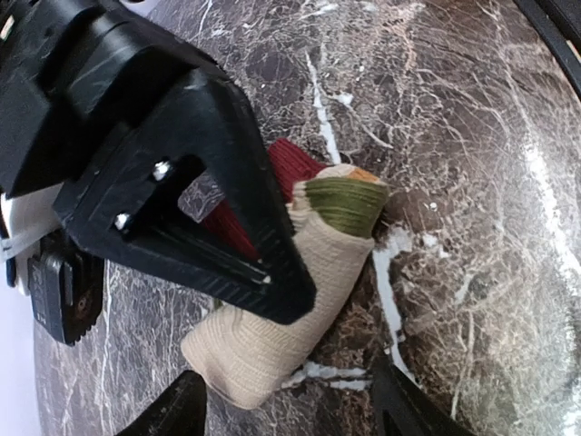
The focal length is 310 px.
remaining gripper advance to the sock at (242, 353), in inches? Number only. 0.5
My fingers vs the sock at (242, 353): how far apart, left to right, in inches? 0.7 left
